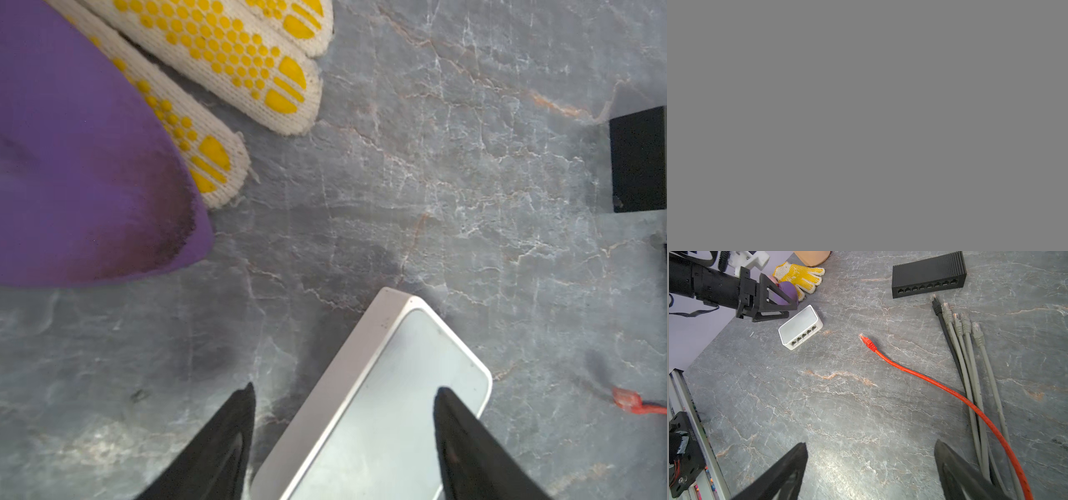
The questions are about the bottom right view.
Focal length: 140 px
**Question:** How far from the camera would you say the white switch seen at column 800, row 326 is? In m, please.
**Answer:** 0.339 metres

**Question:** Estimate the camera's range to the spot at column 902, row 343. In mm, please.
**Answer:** 271 millimetres

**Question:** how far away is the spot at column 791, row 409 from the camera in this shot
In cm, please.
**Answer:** 28.5 centimetres

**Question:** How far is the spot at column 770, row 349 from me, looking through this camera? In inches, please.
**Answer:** 14.8 inches

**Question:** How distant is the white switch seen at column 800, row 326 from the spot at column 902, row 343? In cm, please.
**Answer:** 24.6 centimetres

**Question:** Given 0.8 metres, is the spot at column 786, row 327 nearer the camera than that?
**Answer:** yes

